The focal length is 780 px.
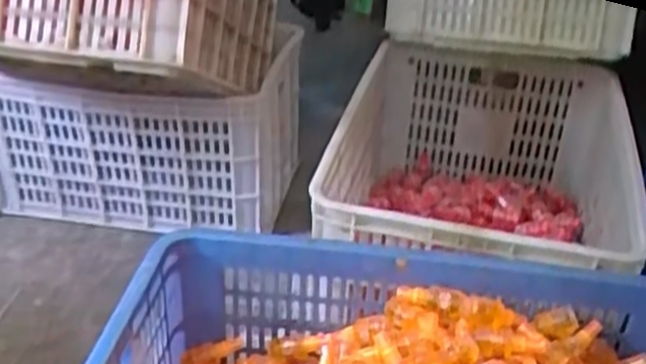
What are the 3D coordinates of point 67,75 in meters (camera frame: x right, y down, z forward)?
(-0.366, -0.153, 1.119)

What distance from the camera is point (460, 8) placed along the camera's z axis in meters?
1.27

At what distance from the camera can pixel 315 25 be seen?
2.38 m

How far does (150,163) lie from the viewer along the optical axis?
4.276 feet

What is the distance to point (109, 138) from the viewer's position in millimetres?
1338

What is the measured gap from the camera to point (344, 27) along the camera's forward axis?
2504 millimetres

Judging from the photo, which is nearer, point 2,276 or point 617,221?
point 617,221

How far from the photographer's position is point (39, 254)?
135.6 cm

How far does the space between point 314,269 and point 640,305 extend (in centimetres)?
36.3

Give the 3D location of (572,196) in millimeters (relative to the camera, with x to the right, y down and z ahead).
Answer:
(455, 27, 1402)

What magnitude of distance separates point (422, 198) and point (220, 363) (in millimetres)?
512

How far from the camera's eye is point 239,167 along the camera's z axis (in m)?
1.31

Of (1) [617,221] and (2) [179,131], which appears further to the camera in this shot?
(2) [179,131]

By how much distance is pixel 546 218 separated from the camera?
4.205 feet

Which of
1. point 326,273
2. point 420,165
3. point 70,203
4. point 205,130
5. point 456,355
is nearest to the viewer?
point 456,355

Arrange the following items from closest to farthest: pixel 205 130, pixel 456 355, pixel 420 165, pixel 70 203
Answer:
1. pixel 456 355
2. pixel 205 130
3. pixel 70 203
4. pixel 420 165

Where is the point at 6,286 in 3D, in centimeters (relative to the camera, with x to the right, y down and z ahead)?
(-51.4, 17.0, 126.7)

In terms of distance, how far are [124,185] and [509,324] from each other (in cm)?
75.1

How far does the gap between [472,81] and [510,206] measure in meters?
0.25

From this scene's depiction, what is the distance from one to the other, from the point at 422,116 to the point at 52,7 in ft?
2.53

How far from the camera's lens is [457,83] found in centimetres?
141.6

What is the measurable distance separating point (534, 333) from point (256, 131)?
2.038 feet

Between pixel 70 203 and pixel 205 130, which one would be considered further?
pixel 70 203
